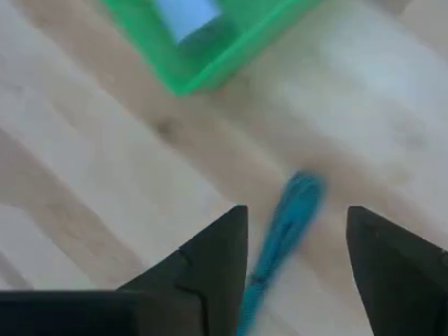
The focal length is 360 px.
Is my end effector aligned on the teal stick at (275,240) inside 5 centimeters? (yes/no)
No.

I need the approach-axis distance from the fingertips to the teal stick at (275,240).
4.9 inches.

